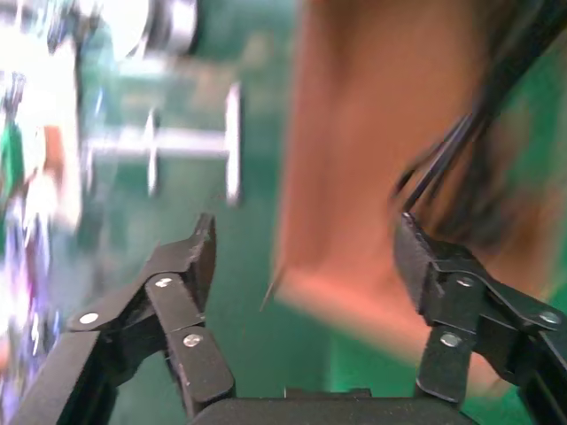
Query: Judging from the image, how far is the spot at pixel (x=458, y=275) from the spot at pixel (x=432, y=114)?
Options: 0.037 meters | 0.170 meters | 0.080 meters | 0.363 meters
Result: 0.170 meters
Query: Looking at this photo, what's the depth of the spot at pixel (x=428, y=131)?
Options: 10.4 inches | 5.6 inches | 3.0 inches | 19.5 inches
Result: 10.4 inches
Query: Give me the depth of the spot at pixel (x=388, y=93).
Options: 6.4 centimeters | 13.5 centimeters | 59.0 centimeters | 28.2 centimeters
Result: 28.2 centimeters
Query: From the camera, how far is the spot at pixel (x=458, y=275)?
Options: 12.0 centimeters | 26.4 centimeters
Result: 12.0 centimeters
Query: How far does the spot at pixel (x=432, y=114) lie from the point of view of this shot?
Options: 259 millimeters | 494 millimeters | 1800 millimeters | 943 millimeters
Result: 259 millimeters
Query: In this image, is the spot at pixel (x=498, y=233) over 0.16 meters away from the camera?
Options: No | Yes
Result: Yes
